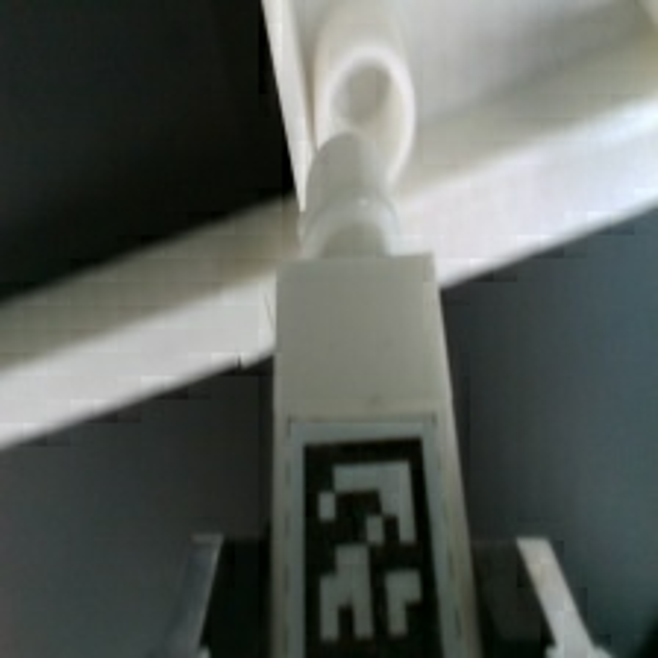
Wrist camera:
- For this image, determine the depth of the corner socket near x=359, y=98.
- Approx. 0.170 metres.
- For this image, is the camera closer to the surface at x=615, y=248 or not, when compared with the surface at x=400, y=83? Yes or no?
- No.
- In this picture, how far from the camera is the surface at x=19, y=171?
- Approx. 0.182 metres.
